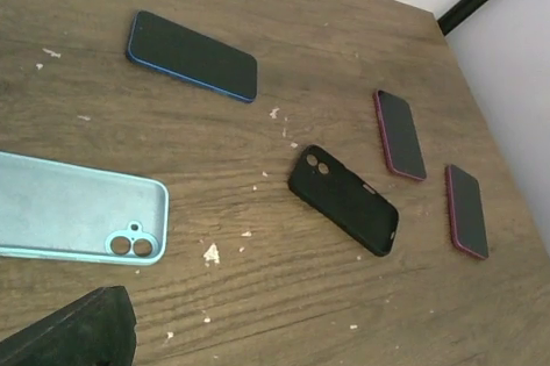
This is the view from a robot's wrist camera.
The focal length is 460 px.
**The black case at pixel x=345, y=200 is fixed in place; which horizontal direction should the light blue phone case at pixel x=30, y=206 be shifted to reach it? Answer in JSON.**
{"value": "right"}

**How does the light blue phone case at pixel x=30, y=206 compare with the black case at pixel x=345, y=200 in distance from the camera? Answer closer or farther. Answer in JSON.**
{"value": "closer"}

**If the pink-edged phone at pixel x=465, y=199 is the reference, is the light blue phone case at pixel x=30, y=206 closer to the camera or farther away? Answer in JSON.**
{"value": "closer"}

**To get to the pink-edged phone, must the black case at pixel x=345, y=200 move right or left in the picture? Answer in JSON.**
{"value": "right"}

